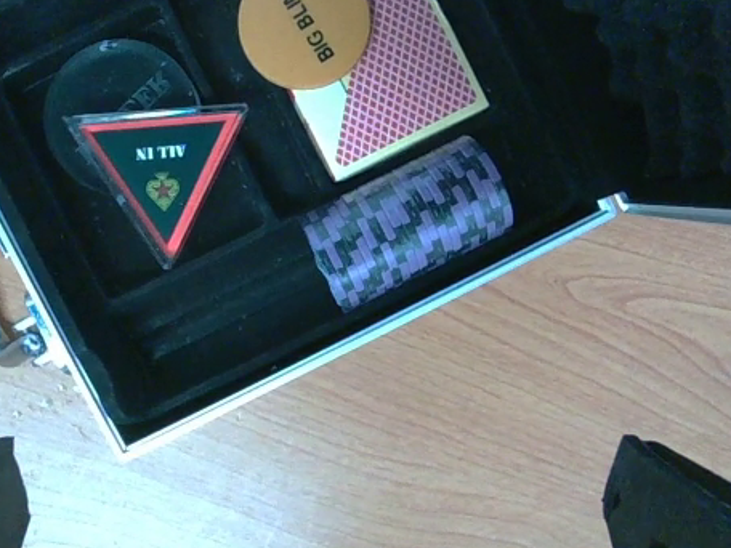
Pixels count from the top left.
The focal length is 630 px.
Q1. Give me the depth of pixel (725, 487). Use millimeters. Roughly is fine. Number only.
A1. 79

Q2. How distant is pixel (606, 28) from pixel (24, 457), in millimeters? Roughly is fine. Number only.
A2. 275

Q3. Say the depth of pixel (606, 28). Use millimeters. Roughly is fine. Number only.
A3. 205

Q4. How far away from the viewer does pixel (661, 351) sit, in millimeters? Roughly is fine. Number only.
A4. 278

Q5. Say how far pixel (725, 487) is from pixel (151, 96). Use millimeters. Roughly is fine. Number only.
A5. 224

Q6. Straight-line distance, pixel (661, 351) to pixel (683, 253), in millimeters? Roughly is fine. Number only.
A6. 42

